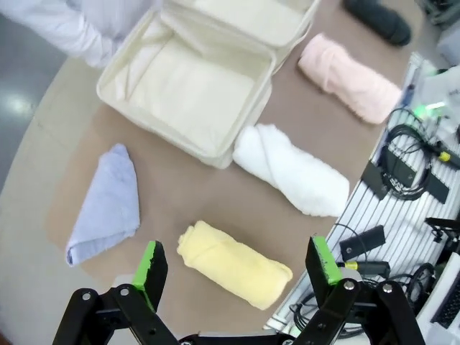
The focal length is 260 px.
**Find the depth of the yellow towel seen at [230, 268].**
18.5 in

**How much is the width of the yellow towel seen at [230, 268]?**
3.7 in

